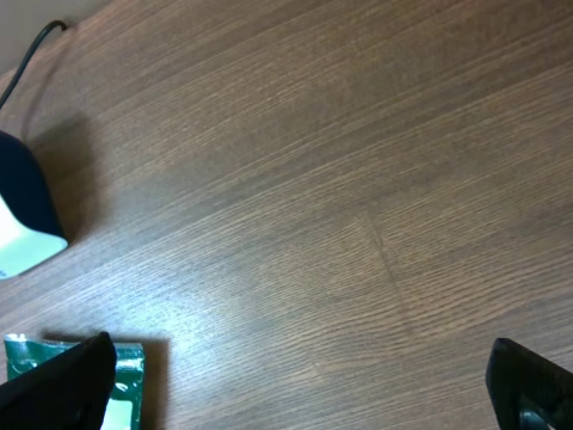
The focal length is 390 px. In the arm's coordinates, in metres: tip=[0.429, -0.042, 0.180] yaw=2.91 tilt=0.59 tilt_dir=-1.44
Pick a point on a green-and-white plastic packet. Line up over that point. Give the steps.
Green-and-white plastic packet: pixel (30, 351)
Spot straight below the gripper: (363, 293)
Error right in the picture ≈ -0.279 m
Error up in the picture ≈ -0.054 m
Picture right, in the arm's axes = (cos(yaw), sin(yaw)) = (cos(2.91), sin(2.91)) = (-0.973, 0.230)
Picture up, in the arm's axes = (-sin(yaw), cos(yaw)) = (-0.230, -0.973)
Move = error right × picture right + error up × picture up = -0.279 × (-0.973, 0.230) + (-0.054) × (-0.230, -0.973) = (0.284, -0.012) m
Goal = tip + move = (0.429, -0.042) + (0.284, -0.012) = (0.713, -0.054) m
Length of the move = √(0.284² + (-0.012)²) = 0.284 m
Lined up before the move (within 0.02 m)? 0.284 ≥ 0.02, so no
